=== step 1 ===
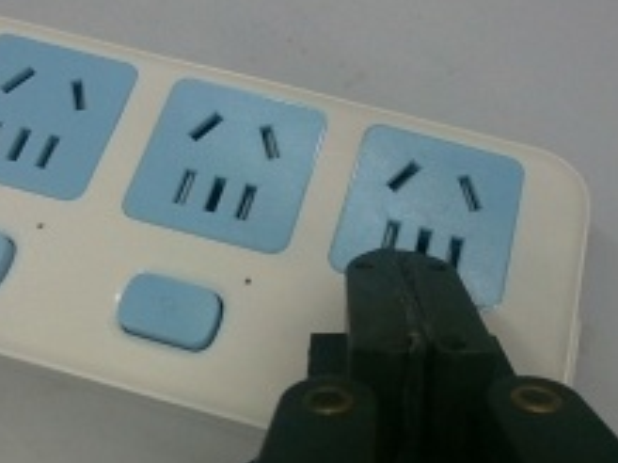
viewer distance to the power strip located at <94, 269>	118 mm.
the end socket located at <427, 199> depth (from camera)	122 mm.
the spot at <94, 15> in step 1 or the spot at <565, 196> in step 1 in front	The spot at <565, 196> in step 1.
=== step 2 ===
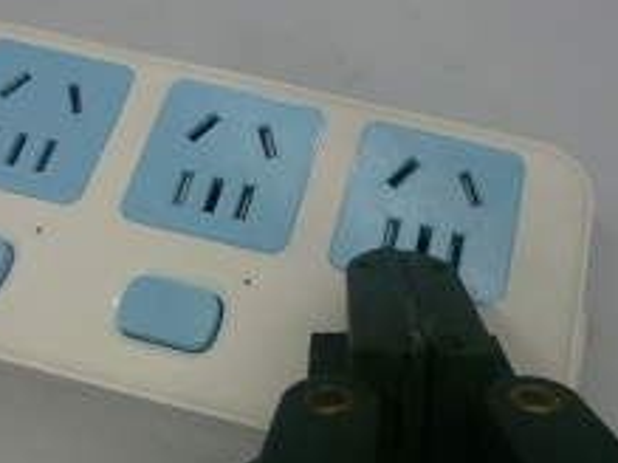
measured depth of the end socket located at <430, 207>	120 mm.
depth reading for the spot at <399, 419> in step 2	75 mm.
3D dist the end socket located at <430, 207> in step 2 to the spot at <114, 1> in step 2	119 mm.
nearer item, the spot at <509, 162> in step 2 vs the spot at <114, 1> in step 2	The spot at <509, 162> in step 2.
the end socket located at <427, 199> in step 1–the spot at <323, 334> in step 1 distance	39 mm.
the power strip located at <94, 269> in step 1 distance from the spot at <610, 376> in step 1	115 mm.
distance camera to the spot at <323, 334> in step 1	100 mm.
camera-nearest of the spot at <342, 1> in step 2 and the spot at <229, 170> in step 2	The spot at <229, 170> in step 2.
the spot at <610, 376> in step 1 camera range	136 mm.
